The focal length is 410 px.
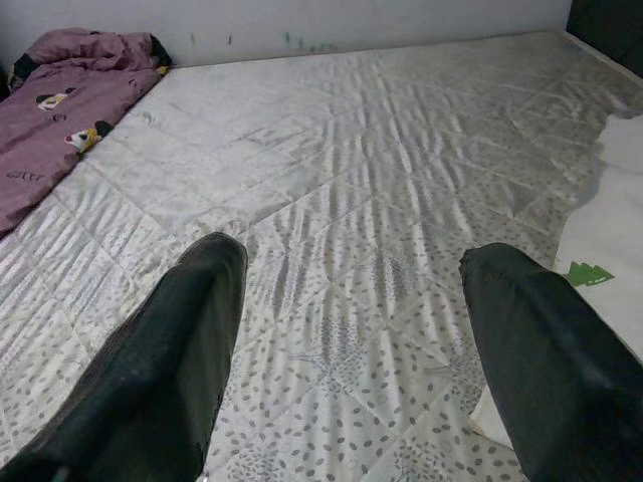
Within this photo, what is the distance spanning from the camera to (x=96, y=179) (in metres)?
0.86

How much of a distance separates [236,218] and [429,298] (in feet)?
1.15

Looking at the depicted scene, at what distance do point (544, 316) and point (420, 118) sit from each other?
894 mm

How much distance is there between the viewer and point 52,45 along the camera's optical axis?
50.17 inches

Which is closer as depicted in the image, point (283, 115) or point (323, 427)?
point (323, 427)

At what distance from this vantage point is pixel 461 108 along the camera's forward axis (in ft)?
3.00

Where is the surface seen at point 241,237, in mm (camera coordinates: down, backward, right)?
(-2, -660, -128)

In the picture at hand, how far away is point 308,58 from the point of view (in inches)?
49.78

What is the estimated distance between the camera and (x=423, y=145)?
0.82 meters

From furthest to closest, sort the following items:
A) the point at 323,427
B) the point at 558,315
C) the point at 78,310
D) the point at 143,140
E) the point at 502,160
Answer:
1. the point at 143,140
2. the point at 502,160
3. the point at 78,310
4. the point at 323,427
5. the point at 558,315

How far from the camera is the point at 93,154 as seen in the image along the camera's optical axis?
95.0 centimetres

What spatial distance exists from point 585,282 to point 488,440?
177 mm

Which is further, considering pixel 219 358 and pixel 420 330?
pixel 420 330

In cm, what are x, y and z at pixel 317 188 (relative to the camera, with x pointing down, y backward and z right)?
(-9.1, -74.1, -0.6)

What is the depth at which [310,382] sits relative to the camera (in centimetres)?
45.9

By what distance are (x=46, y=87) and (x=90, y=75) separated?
0.423 feet

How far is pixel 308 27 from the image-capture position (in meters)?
1.26

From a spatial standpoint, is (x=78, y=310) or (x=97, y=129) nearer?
(x=78, y=310)

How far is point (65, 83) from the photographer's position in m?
1.23

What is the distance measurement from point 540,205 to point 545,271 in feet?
2.13

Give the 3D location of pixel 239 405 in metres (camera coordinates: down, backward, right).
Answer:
(0.182, -0.448, -0.089)

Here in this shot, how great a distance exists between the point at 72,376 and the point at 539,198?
2.342ft

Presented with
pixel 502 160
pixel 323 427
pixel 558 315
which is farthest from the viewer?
pixel 502 160
